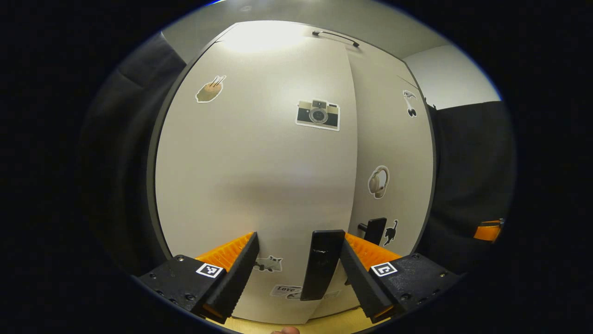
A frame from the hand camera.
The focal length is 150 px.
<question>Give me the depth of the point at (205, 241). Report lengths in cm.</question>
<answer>around 13.7 centimeters</answer>
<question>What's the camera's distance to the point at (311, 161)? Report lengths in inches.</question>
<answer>around 6.1 inches</answer>
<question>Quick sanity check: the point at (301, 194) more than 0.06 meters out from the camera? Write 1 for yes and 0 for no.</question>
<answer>1</answer>
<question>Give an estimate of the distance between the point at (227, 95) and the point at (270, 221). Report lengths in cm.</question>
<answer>around 17.5 centimeters</answer>
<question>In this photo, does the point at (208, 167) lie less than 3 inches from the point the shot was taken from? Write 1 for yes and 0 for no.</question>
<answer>0</answer>
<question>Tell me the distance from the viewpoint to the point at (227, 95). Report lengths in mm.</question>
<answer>around 146 millimeters</answer>
